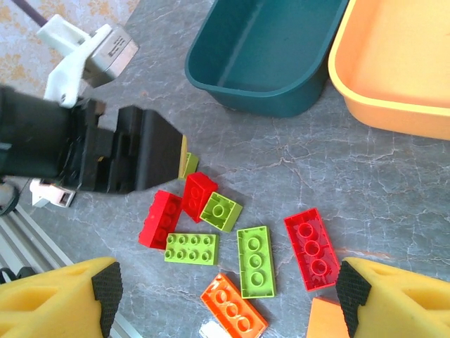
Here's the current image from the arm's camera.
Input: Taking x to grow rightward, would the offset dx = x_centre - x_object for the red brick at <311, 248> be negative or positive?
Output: negative
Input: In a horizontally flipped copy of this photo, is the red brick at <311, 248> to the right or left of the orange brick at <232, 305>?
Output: left
